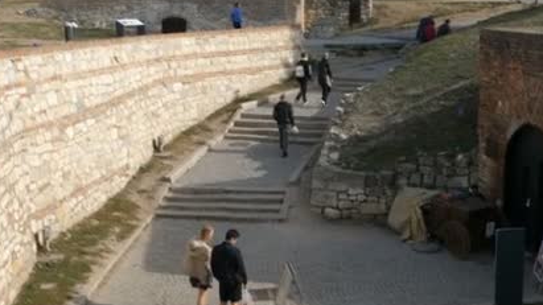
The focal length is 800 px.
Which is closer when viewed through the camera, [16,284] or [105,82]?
[16,284]

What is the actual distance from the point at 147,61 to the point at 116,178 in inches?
137

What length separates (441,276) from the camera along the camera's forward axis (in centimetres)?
1248

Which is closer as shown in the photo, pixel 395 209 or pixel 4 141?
pixel 4 141

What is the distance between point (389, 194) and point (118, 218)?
5.19 m

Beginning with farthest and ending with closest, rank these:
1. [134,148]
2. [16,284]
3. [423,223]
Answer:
[134,148] > [423,223] > [16,284]

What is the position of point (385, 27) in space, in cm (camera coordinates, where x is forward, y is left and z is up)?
(3457, -494, 546)

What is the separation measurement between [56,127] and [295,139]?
710 cm

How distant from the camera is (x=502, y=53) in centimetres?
1326

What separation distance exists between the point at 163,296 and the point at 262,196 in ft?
15.3

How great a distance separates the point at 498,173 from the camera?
44.7ft

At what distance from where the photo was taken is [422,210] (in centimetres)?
1409

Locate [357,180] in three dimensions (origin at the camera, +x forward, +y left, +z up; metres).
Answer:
(15.30, -1.64, -0.53)

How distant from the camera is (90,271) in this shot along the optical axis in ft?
41.7

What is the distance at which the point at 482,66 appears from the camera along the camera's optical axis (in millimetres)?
13988

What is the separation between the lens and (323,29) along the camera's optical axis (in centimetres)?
3536

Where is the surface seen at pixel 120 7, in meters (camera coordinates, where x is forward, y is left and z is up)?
(35.30, 6.73, 6.49)

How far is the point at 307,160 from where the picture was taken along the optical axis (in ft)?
59.3

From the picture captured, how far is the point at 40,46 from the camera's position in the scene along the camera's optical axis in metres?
14.1

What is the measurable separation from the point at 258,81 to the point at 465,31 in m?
6.32

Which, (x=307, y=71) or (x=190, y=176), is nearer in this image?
(x=190, y=176)

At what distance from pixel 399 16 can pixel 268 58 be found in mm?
13006

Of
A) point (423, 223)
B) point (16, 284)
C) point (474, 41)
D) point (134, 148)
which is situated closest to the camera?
point (16, 284)
